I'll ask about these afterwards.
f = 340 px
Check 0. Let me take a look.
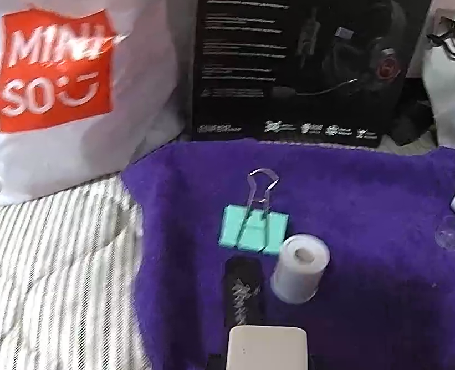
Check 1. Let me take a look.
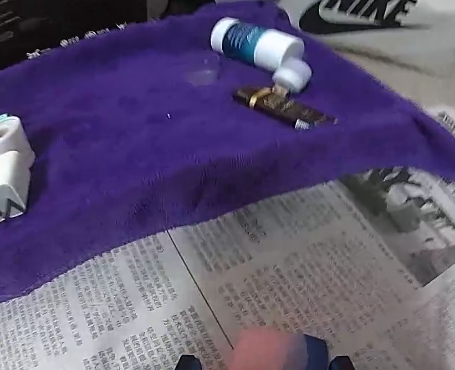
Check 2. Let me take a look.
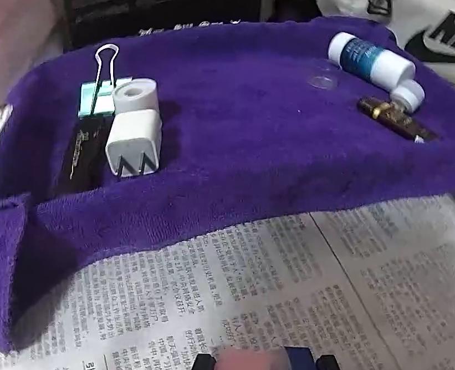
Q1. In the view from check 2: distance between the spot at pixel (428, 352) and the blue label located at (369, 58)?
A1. 9.5 in

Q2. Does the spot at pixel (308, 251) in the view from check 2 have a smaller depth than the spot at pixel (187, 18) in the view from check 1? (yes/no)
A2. yes

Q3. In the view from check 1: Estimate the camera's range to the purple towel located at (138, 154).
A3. 8.0 in

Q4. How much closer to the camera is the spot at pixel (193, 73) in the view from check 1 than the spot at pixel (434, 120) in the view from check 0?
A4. 4.5 in

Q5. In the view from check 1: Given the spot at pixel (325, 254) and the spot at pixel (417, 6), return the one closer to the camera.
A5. the spot at pixel (325, 254)

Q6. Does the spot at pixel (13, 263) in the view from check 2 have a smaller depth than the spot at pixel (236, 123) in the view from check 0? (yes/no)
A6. yes

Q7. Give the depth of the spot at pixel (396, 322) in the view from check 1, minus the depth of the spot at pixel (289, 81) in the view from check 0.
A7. -6.8 in

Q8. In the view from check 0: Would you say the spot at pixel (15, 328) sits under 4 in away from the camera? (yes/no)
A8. no

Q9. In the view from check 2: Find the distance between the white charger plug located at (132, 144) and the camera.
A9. 6.9 in

